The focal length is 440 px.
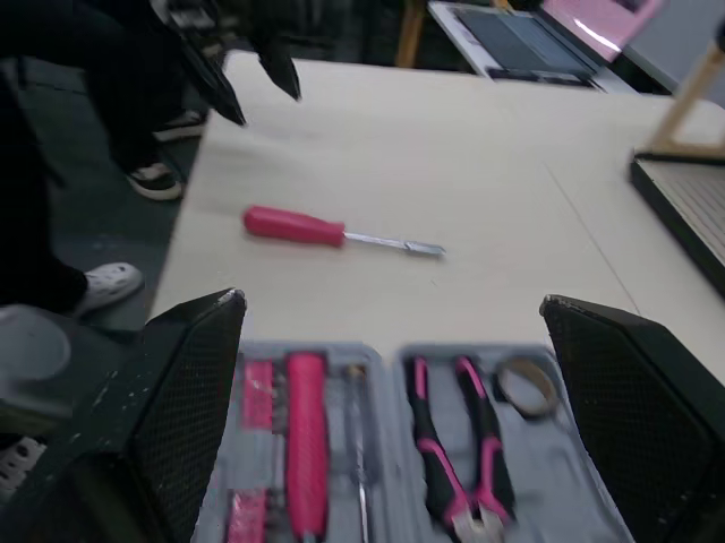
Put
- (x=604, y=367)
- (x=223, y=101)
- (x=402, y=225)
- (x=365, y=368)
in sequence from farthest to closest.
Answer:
(x=402, y=225), (x=223, y=101), (x=365, y=368), (x=604, y=367)

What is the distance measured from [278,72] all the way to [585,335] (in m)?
0.36

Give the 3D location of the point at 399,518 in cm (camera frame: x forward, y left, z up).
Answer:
(22.5, -1.9, -12.5)

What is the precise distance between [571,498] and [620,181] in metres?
0.39

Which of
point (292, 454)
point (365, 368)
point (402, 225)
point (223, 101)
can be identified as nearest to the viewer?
point (292, 454)

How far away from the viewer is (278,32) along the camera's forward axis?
0.35 meters

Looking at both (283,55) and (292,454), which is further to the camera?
(283,55)

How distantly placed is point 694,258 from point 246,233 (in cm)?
42.6

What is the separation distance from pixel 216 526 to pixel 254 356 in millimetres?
94

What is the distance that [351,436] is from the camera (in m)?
0.26

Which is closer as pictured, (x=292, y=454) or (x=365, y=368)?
(x=292, y=454)

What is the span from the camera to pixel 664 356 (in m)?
0.07

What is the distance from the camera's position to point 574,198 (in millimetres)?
476

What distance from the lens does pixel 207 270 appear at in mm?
346

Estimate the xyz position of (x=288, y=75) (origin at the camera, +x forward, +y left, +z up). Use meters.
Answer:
(0.377, 0.063, 0.172)

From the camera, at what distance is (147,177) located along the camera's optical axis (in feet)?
4.37

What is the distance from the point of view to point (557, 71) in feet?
3.07

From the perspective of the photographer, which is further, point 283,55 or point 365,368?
point 283,55

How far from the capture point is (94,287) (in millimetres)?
1058

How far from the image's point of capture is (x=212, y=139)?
0.46m

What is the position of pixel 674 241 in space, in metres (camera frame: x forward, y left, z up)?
(0.447, -0.320, 0.035)

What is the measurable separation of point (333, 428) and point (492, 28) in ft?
3.65

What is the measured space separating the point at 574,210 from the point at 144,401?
0.48 m
